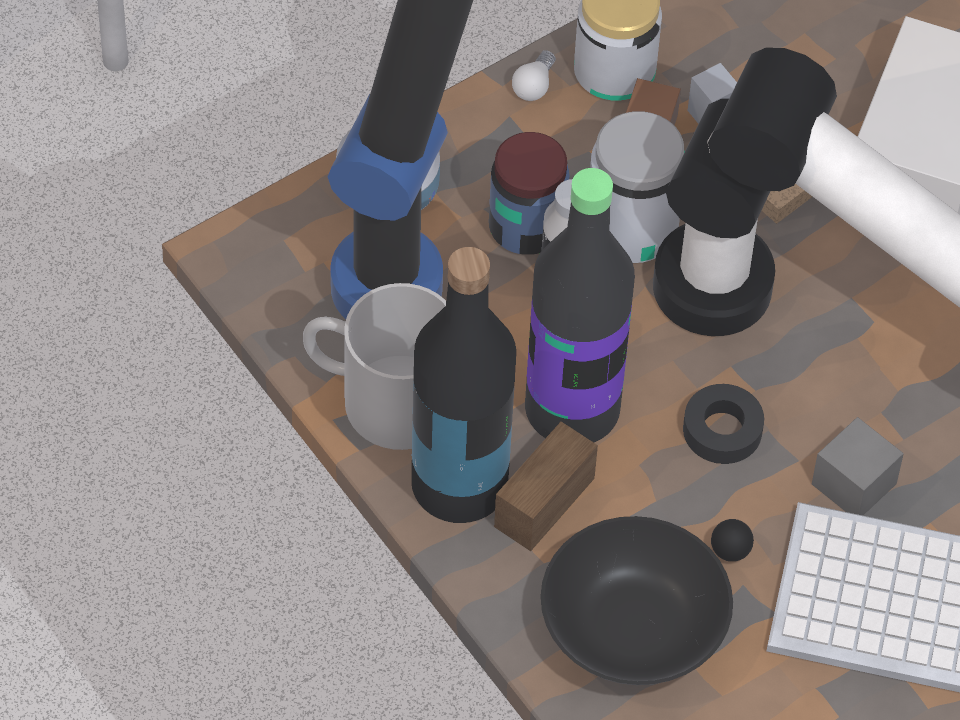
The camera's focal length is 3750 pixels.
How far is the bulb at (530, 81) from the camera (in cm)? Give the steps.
Physical size ≈ 3.6 cm
Edge pixels: (515, 92), (549, 68)
Size in pixels = √((549 − 515)² + (92 − 68)²) = 42 px
Distance = focal length × physical size / size in pixels = 3750 × 3.6 / 42 = 321.4 cm
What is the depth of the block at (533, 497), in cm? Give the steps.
Physical size ≈ 9.7 cm
Edge pixels: (504, 532), (586, 438)
Size in pixels = √((586 − 504)² + (532 − 438)²) = 125 px
Distance = focal length × physical size / size in pixels = 3750 × 9.7 / 125 = 291.0 cm
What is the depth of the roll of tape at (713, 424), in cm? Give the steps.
Physical size ≈ 6.3 cm
Edge pixels: (683, 424), (763, 424)
Size in pixels = 763 − 683 = 80 px
Distance = focal length × physical size / size in pixels = 3750 × 6.3 / 80 = 295.3 cm
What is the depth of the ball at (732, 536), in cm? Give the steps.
Physical size ≈ 3.2 cm
Edge pixels: (732, 519), (732, 561)
Size in pixels = 561 − 519 = 42 px
Distance = focal length × physical size / size in pixels = 3750 × 3.2 / 42 = 285.7 cm
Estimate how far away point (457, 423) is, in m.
2.793
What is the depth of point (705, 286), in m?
2.991
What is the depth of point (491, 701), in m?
3.705
